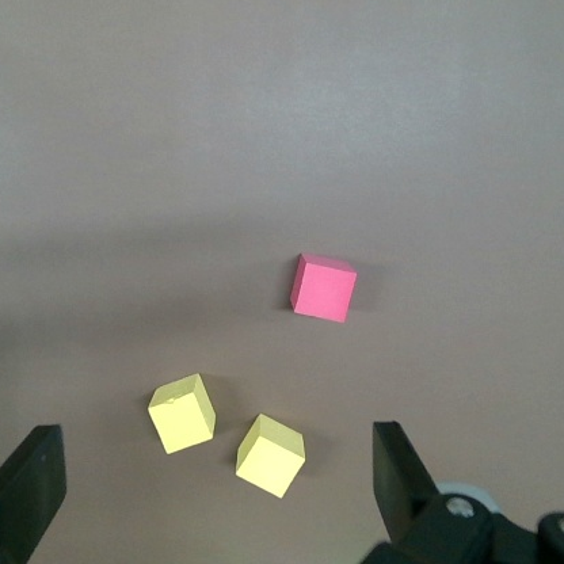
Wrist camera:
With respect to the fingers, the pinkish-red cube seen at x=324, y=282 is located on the right.
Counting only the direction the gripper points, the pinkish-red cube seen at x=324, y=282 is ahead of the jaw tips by 42.2 centimeters.
